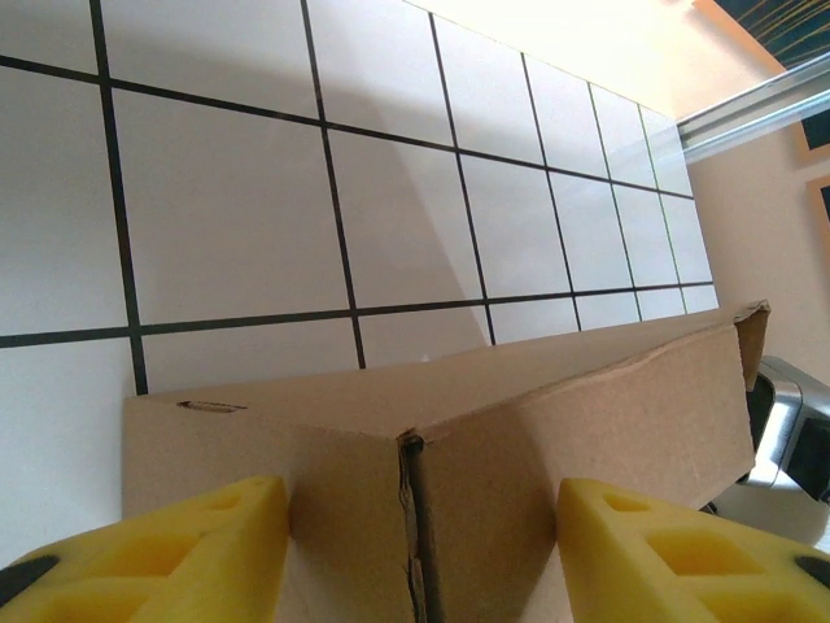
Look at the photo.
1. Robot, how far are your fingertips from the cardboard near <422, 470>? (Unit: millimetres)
approx. 22 millimetres
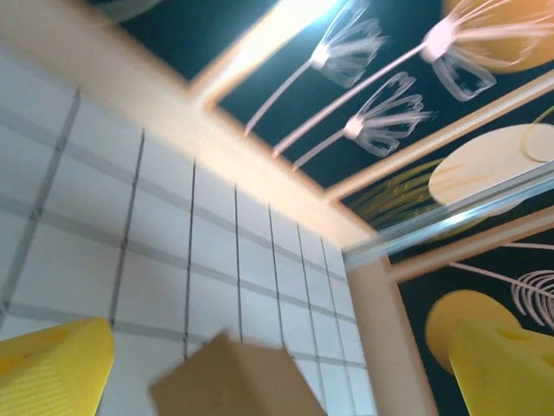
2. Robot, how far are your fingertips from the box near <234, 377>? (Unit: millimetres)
approx. 94 millimetres
